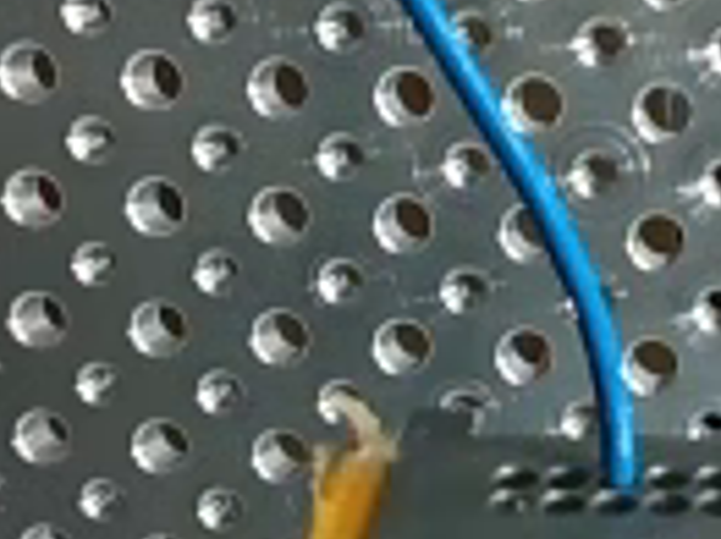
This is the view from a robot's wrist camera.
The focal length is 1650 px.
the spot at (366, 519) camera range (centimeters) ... 12.4
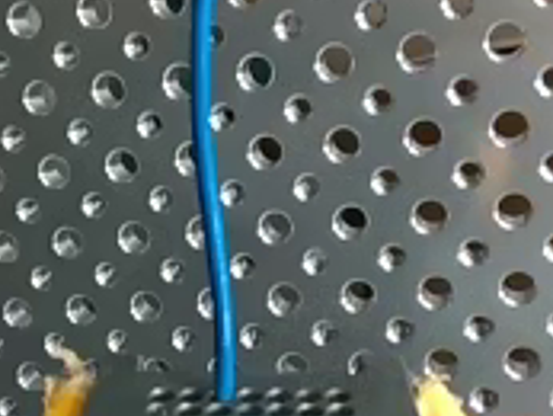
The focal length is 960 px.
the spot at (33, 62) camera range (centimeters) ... 25.6
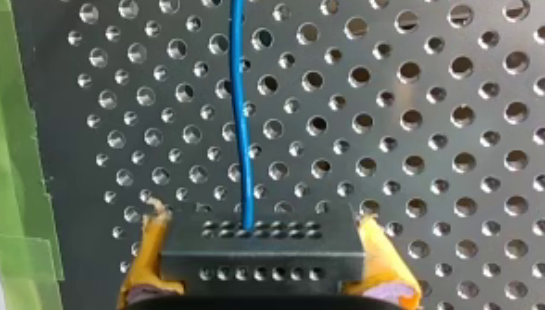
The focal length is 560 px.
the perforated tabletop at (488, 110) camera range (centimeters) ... 23.1
